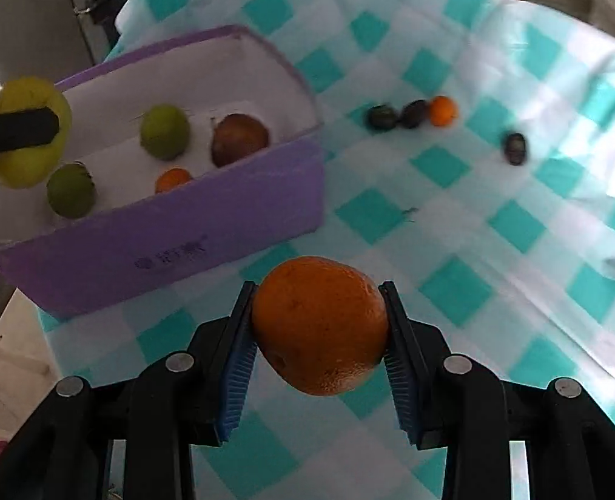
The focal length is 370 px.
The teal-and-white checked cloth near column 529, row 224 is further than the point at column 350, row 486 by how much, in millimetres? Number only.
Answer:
115
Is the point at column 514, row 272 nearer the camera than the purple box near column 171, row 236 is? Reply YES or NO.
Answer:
NO
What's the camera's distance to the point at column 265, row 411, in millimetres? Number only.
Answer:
270
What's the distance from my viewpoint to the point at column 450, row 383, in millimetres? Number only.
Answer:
73
